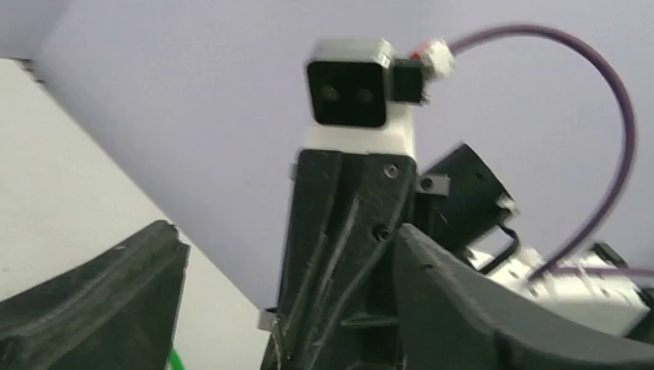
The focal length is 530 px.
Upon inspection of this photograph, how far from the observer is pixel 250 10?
82.9 cm

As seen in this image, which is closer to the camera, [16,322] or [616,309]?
[16,322]

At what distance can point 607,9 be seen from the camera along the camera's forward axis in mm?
766

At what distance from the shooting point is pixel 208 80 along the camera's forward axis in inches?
33.82

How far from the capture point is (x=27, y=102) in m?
0.79

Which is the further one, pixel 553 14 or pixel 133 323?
pixel 553 14

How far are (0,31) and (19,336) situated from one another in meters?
0.93

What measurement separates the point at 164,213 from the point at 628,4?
0.75 meters

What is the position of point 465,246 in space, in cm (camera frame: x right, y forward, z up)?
(8.4, 33.2, -3.8)

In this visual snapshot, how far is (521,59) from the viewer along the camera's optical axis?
790mm

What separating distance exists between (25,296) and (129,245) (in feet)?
0.10

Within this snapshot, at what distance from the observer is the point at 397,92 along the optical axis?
0.889 ft

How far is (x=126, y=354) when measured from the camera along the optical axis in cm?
9.9

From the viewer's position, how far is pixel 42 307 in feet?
0.27

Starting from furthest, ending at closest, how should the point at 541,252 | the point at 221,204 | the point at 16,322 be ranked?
the point at 221,204 → the point at 541,252 → the point at 16,322

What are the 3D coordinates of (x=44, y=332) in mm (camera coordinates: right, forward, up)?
(-39, 72, -20)

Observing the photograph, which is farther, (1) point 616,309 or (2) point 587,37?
(2) point 587,37

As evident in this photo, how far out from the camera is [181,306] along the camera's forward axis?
0.69 metres

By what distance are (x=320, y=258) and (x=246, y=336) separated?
0.56m

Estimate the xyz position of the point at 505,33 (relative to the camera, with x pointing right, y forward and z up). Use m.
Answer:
(0.261, 0.783, 0.221)

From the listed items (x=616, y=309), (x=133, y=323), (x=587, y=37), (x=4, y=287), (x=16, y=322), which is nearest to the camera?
(x=16, y=322)

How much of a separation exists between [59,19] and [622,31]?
907 mm

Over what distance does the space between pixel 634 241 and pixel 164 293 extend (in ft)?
2.80
